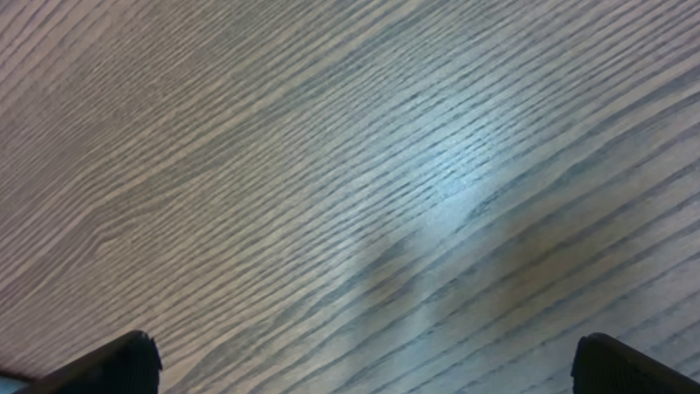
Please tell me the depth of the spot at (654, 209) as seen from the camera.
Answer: 17.2cm
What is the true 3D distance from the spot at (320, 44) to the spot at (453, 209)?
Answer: 10.2cm
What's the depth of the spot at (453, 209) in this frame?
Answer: 19.6cm
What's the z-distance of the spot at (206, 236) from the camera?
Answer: 23.4cm
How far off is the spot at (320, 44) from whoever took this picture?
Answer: 21.7cm
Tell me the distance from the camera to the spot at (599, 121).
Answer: 17.8cm
